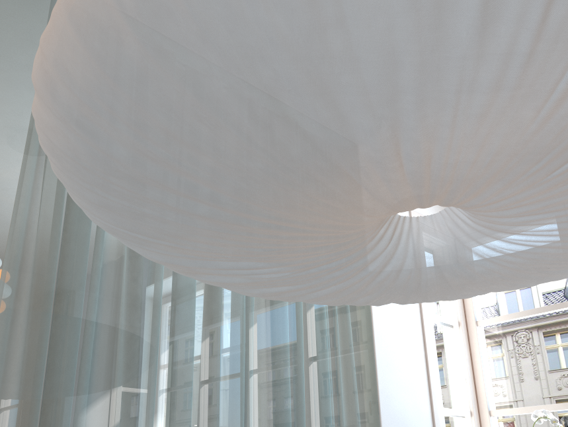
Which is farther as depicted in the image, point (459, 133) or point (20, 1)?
point (20, 1)

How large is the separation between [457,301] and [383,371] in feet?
3.19

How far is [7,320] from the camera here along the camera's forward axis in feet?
5.43

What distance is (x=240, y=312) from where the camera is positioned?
230cm

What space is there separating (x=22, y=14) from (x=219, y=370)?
56.3 inches

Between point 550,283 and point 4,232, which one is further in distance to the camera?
point 550,283

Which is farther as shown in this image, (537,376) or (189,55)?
(537,376)

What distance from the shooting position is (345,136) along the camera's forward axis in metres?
0.81

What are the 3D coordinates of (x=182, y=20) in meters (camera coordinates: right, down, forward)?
(-0.12, -0.23, 0.71)

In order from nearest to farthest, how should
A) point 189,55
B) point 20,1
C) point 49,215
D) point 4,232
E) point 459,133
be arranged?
1. point 189,55
2. point 459,133
3. point 4,232
4. point 49,215
5. point 20,1

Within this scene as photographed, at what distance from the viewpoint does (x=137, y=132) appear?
864 millimetres

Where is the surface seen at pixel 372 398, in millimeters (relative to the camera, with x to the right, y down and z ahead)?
(419, 871, 2712)

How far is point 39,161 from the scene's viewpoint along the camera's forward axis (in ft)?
6.25

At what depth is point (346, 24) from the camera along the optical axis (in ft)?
2.22

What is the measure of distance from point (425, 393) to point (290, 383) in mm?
1009

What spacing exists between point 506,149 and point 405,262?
1.59 ft

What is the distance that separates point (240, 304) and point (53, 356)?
80cm

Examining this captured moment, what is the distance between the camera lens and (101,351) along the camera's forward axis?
183 centimetres

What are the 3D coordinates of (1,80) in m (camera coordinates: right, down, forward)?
(-0.91, -0.43, 1.91)

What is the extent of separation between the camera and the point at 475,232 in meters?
1.18

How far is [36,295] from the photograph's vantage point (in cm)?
174

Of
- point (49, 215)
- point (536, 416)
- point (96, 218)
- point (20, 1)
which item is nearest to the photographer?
point (96, 218)

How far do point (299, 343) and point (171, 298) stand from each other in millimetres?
663
